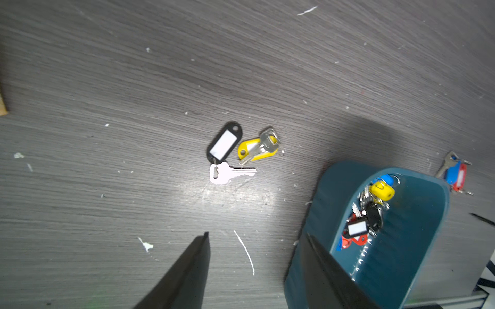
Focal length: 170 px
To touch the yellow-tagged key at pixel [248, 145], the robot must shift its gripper 0.00 m left, 0.00 m up and 0.11 m forward.
